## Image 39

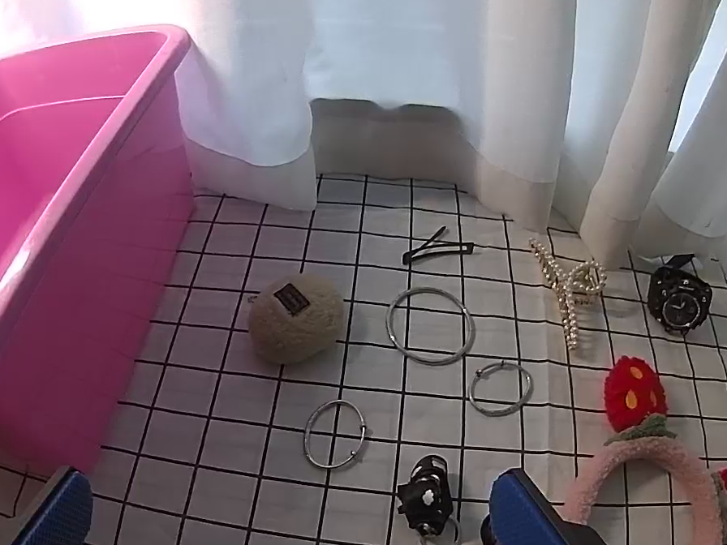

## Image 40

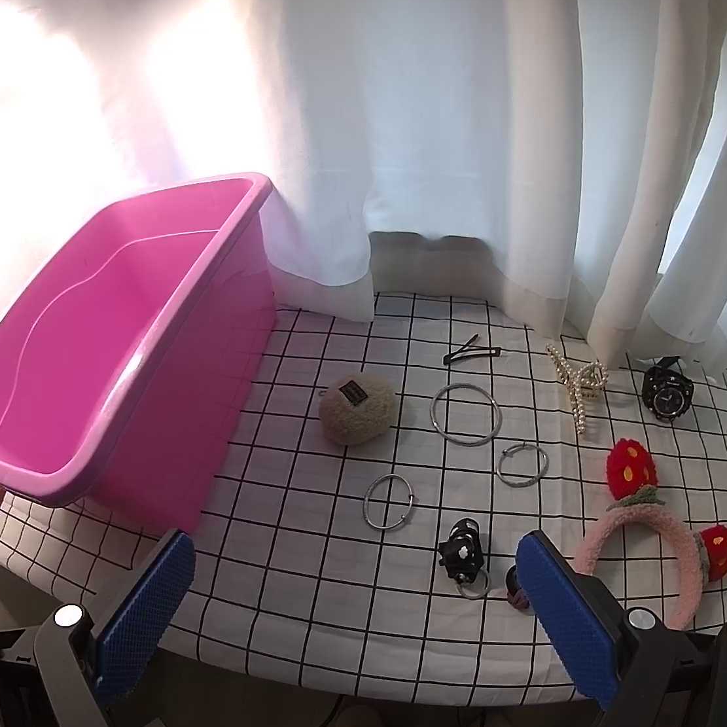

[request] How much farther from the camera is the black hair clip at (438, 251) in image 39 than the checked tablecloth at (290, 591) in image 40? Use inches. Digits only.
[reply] 4.5
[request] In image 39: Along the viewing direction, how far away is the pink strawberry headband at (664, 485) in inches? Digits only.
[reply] 11.9
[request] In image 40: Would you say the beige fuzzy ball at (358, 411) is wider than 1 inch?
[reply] Yes.
